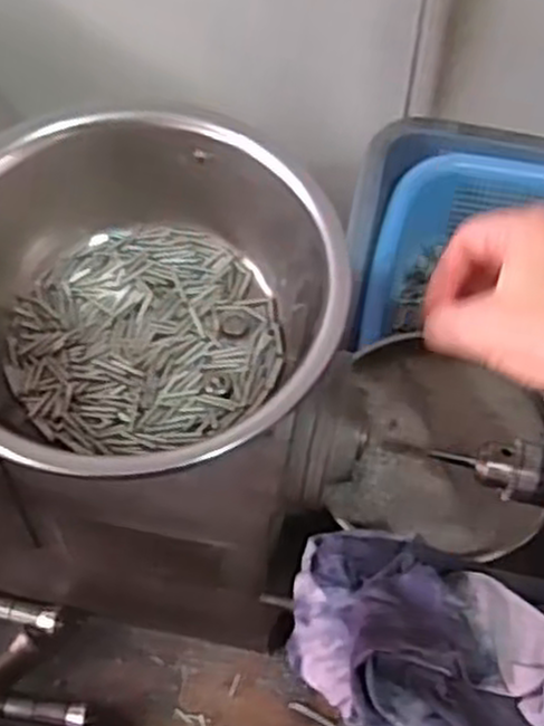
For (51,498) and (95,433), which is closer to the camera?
(95,433)

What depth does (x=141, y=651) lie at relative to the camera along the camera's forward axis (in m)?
0.629

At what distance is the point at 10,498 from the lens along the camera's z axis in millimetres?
497

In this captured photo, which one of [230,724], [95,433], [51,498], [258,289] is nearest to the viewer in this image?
[95,433]

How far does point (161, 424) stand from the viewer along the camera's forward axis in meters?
0.393

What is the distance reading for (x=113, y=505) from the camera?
0.476 m

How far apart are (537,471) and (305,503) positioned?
0.120m

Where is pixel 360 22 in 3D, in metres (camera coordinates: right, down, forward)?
(0.077, -0.284, 0.772)

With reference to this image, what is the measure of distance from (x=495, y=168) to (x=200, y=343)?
35.6 cm

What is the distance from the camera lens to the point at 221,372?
0.408 m

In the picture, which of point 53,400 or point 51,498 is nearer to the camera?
point 53,400

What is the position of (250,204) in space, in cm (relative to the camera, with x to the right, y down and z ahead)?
(-0.9, -7.4, 43.0)

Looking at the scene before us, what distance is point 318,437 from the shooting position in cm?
41.8

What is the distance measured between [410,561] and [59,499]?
0.199 meters

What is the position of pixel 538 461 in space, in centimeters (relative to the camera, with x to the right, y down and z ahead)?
(13.7, 5.1, 43.0)

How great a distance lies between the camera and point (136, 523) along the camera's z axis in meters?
0.486

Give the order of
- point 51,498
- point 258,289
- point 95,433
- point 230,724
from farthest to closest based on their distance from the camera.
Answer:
point 230,724
point 51,498
point 258,289
point 95,433

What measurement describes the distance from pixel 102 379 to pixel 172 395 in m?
0.034

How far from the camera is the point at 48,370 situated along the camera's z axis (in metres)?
0.410

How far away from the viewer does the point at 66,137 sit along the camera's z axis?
1.336 ft

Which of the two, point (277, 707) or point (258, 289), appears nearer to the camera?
point (258, 289)

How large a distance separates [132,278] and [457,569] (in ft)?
0.706

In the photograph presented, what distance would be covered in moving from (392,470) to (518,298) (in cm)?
18.0
